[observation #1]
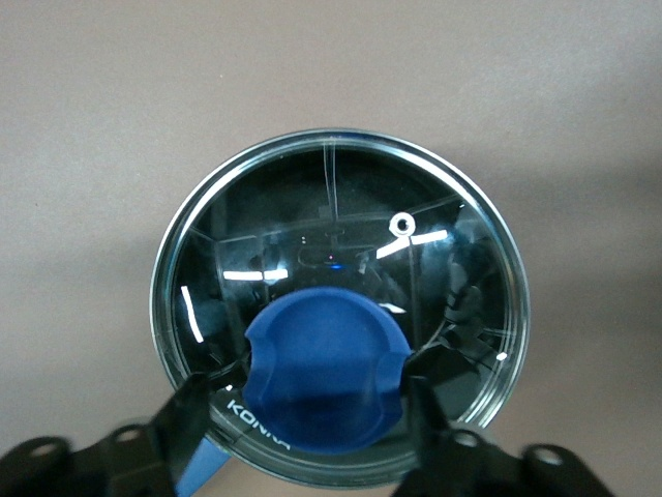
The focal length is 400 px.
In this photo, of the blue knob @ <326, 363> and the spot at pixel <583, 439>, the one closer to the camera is the blue knob @ <326, 363>.
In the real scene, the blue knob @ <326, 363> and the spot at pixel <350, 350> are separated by 0.01 m, point to point.
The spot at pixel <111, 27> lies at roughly 0.25 m from the camera.
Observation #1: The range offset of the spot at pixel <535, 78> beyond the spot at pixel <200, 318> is 0.05 m.
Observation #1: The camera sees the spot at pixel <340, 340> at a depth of 0.14 m.
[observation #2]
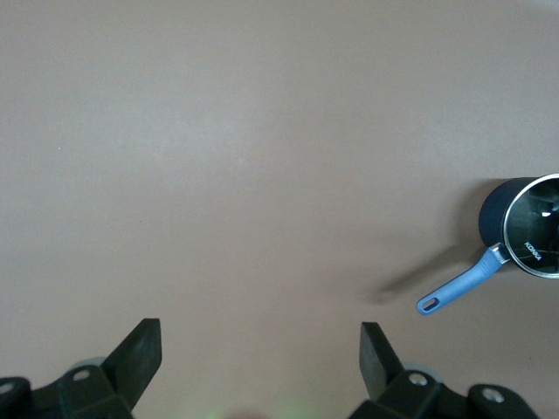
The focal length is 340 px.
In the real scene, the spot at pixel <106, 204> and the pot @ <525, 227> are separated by 0.78 m, point to point.
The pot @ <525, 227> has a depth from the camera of 0.60 m.
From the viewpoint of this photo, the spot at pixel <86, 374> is 0.11 m away.
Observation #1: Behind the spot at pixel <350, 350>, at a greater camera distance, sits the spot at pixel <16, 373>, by 0.16 m.
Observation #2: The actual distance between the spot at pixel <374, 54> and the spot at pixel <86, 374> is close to 0.64 m.
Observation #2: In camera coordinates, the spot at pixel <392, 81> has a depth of 0.61 m.
